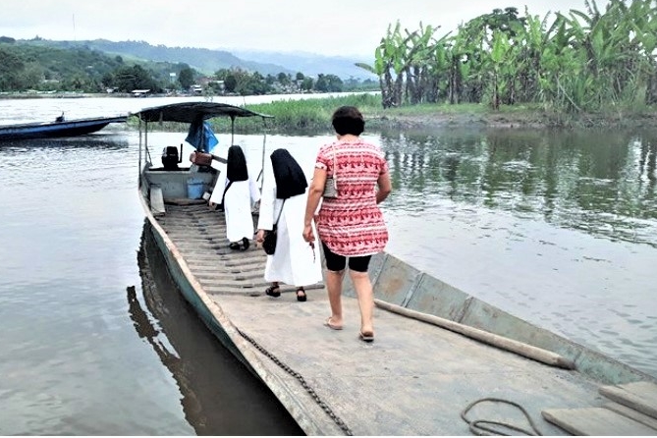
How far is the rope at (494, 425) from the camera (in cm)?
297.3
